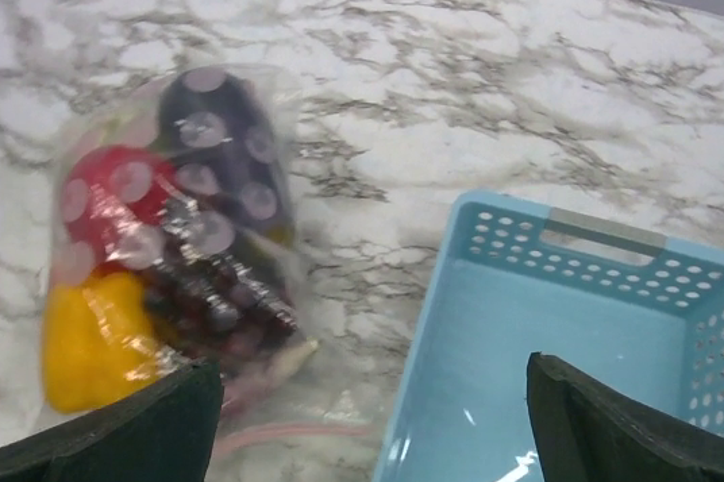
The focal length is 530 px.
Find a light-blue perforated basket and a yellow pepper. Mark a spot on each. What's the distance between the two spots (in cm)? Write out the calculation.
Light-blue perforated basket: at (655, 313), depth ~ 42.0 cm
Yellow pepper: at (100, 344), depth ~ 30.0 cm
Gap across the image ~ 37.6 cm
Depth gap = 42.0 - 30.0 = 12.0 cm
Straight-line distance = sqrt(gap across the image**2 + depth gap**2) = sqrt(37.6**2 + 12.0**2) = 39.5 cm
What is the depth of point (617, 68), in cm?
51.9
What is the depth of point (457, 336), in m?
0.41
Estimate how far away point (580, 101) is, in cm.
50.3
